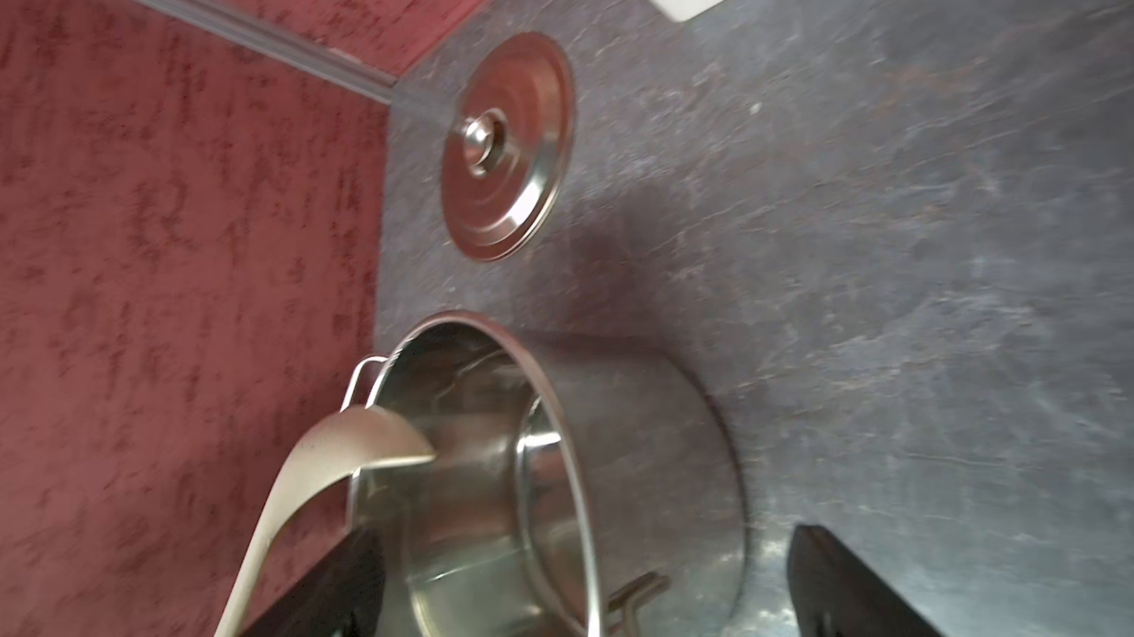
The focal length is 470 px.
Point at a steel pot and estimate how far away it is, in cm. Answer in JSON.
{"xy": [561, 537], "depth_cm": 43.6}
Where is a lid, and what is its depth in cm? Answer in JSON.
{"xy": [505, 159], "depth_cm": 55.3}
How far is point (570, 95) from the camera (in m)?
0.51
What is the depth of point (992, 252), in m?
0.26
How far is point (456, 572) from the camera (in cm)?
41.7
